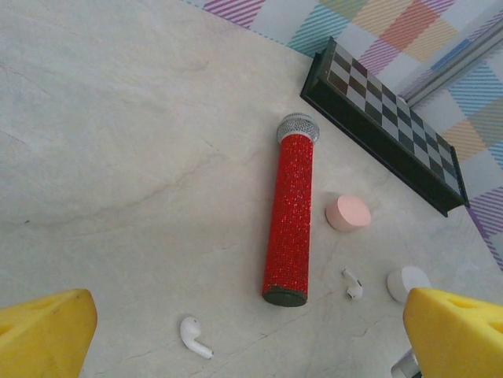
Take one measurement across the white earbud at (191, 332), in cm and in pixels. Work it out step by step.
Actual span ≈ 3.0 cm
Edges: (184, 317), (202, 357)
Apparent span = √((202 - 184)² + (357 - 317)²) = 44 px
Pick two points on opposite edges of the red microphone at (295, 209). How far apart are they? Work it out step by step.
Actual span ≈ 3.8 cm
Edges: (272, 207), (310, 211)
Apparent span = √((310 - 272)² + (211 - 207)²) = 38 px
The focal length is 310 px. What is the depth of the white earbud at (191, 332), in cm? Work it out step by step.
Depth = focal length · actual span / apparent span = 310 · 3.0 / 44 = 21.1 cm
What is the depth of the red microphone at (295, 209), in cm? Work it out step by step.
Depth = focal length · actual span / apparent span = 310 · 3.8 / 38 = 31.0 cm
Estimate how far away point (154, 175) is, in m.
0.28
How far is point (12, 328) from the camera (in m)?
0.06
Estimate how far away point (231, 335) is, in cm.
24.2
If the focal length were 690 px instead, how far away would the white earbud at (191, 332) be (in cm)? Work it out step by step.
Depth = focal length · actual span / apparent span = 690 · 3.0 / 44 = 47.0 cm
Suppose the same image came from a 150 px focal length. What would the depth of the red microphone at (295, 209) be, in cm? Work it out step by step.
Depth = focal length · actual span / apparent span = 150 · 3.8 / 38 = 15.0 cm
